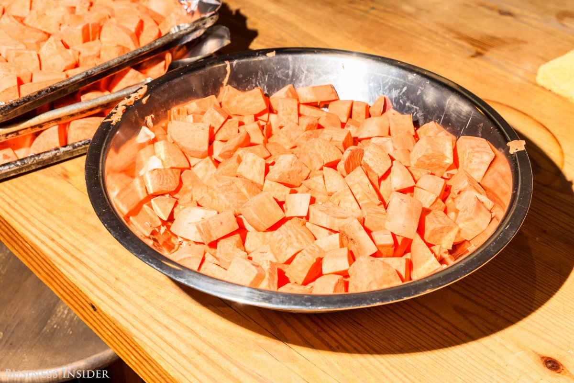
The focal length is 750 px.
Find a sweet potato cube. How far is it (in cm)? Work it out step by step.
Location: (371, 275)
Edge pixels: (349, 275), (398, 274)
Apparent span = √((398 - 349)² + (275 - 274)²) = 49 px
Real span ≈ 4.4 cm
Depth = focal length × real span / apparent span = 750 × 4.4 / 49 = 67.3 cm
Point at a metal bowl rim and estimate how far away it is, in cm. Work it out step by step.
Location: (309, 299)
Edge pixels: (92, 202), (525, 213)
Apparent span = √((525 - 92)² + (213 - 202)²) = 433 px
Real span ≈ 38.0 cm
Depth = focal length × real span / apparent span = 750 × 38.0 / 433 = 65.8 cm
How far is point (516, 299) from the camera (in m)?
0.753
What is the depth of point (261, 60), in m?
0.905
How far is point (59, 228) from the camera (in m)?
0.818
